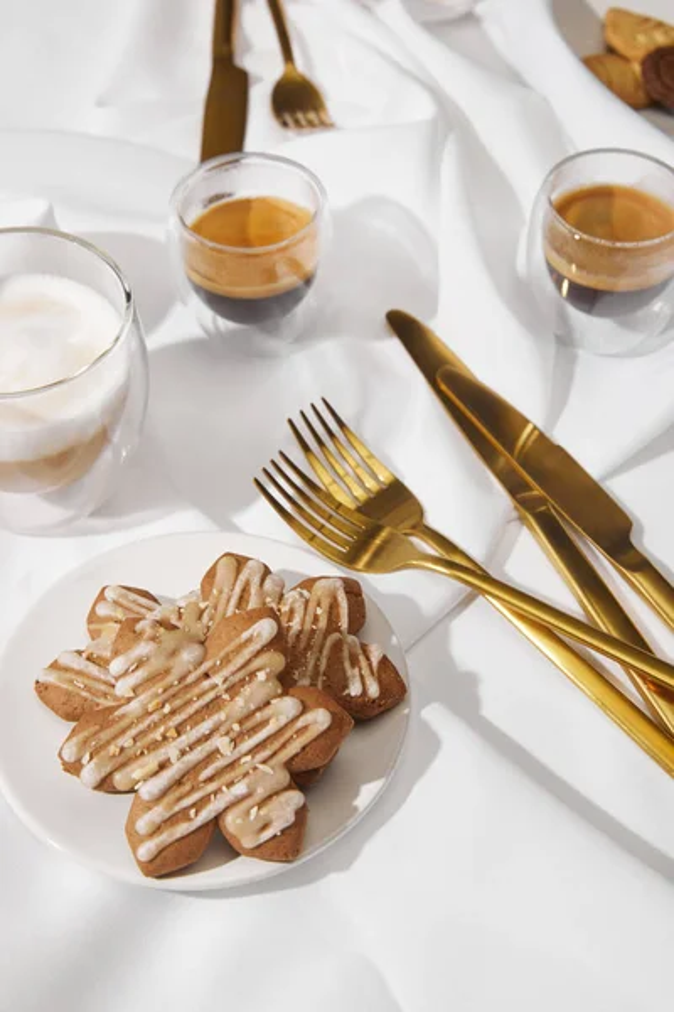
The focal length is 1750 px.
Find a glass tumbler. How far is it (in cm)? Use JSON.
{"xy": [250, 247], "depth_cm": 64.3}
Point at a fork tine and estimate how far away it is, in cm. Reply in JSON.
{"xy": [351, 459], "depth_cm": 61.8}
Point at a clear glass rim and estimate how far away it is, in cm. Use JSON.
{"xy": [235, 161], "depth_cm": 66.6}
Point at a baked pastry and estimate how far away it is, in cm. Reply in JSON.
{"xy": [206, 739], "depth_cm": 51.6}
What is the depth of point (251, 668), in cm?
52.0
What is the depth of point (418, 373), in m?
0.66
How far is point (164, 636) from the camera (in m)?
0.53
